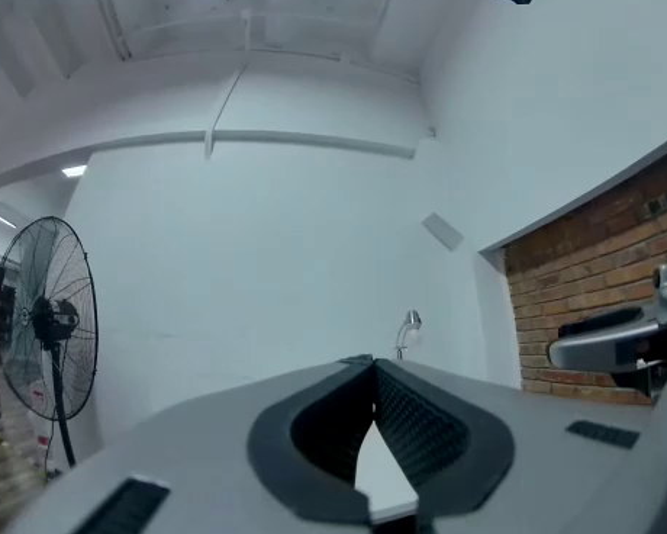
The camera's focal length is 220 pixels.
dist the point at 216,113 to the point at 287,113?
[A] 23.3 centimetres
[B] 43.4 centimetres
B
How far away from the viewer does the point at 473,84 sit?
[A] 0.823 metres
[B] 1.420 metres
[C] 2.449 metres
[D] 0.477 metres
A
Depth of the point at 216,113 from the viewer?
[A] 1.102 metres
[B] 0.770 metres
A
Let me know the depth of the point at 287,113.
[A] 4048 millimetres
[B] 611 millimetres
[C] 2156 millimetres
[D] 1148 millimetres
D
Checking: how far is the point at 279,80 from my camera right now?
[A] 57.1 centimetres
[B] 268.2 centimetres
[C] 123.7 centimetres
C
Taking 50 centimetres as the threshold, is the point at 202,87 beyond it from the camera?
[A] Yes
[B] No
A
